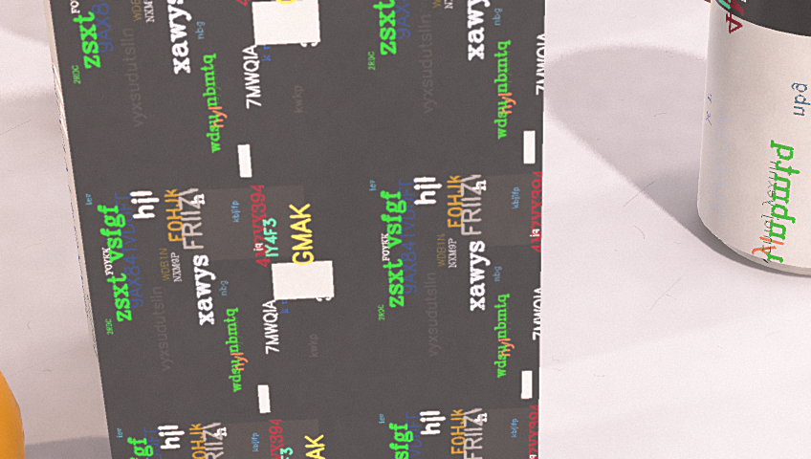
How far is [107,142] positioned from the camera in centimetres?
32.5

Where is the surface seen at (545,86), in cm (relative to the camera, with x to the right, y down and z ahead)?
(5.7, -5.8, 66.5)

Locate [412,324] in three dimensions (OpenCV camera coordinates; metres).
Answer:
(0.002, 0.020, 0.349)

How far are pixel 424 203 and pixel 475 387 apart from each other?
0.155ft

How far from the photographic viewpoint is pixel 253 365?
352 mm

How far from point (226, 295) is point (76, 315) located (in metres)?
0.184

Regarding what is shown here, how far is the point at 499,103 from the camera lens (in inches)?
12.85

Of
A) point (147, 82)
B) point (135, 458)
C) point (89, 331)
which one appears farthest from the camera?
point (89, 331)

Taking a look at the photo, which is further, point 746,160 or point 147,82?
point 746,160

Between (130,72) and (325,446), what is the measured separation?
97mm

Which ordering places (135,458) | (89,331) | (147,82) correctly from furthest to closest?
(89,331) → (135,458) → (147,82)

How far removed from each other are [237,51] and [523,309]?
0.084m

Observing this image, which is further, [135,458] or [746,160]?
[746,160]

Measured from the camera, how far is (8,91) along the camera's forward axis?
2.214 feet

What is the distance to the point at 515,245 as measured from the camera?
1.121 ft

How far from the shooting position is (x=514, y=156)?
33.2cm

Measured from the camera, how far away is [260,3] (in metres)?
0.314

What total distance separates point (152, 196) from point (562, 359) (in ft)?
0.616

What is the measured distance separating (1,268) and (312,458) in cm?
21.5

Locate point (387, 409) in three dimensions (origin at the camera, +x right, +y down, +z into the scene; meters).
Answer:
(-0.004, 0.040, 0.359)

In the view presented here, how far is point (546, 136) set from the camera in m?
0.623

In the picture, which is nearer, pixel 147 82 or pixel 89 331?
pixel 147 82

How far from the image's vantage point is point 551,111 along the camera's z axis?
2.109ft
